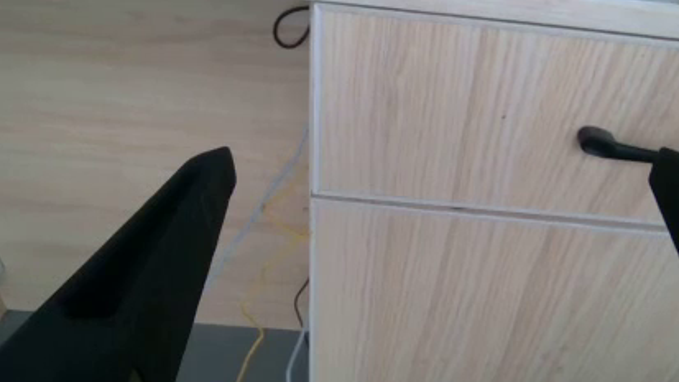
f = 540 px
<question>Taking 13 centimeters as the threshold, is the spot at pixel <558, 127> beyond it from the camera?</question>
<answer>Yep</answer>
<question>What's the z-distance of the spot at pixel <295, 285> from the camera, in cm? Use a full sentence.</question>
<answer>The range from the camera to the spot at pixel <295, 285> is 110.9 centimeters.</answer>
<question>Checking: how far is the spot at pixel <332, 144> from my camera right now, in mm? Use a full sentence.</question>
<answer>The z-distance from the camera to the spot at pixel <332, 144> is 339 millimeters.</answer>
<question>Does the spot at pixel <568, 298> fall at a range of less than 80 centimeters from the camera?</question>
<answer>Yep</answer>
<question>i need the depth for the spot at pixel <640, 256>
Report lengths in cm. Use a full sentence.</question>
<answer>The camera is separated from the spot at pixel <640, 256> by 37.7 centimeters.</answer>
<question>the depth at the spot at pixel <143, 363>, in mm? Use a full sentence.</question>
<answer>The distance between the lens and the spot at pixel <143, 363> is 88 millimeters.</answer>
